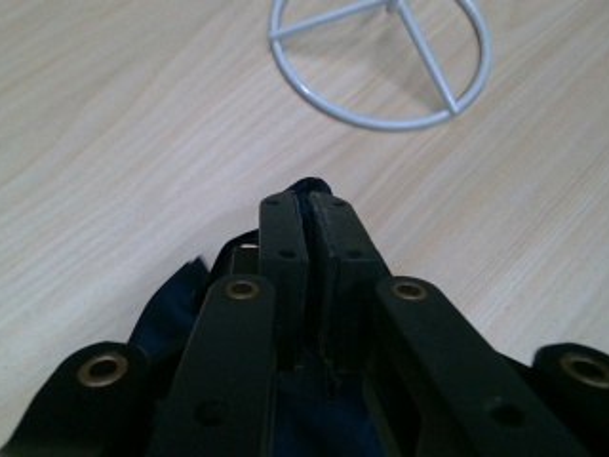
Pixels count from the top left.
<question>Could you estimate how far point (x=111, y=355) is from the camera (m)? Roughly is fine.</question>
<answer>0.06 meters</answer>
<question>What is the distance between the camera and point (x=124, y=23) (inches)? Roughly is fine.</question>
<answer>10 inches</answer>
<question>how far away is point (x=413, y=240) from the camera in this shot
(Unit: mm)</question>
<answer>220 millimeters</answer>
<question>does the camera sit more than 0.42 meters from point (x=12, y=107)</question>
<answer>no</answer>
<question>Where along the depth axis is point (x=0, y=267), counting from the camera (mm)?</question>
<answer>188 millimeters</answer>
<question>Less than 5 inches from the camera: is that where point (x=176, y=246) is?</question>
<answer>no</answer>
